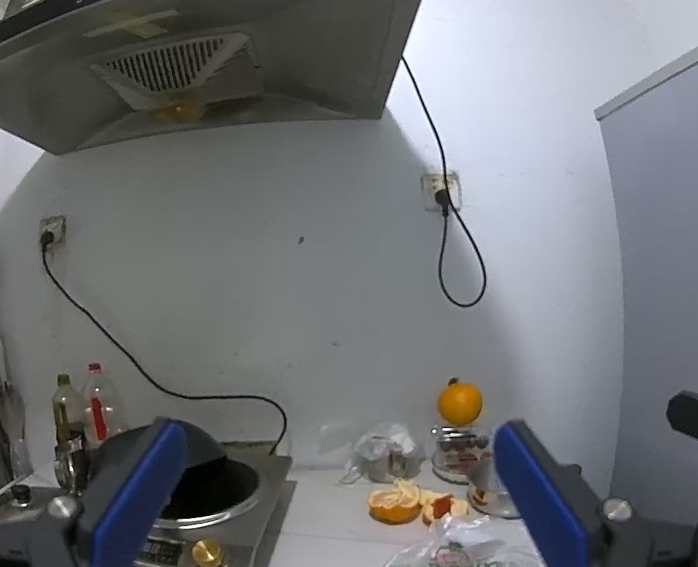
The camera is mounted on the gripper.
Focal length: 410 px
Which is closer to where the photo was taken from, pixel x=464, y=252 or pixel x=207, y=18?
Pixel x=207, y=18.
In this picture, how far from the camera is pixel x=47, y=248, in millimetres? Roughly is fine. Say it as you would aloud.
Eight hundred fifty-eight millimetres.
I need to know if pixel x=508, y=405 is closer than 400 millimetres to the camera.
Nope.
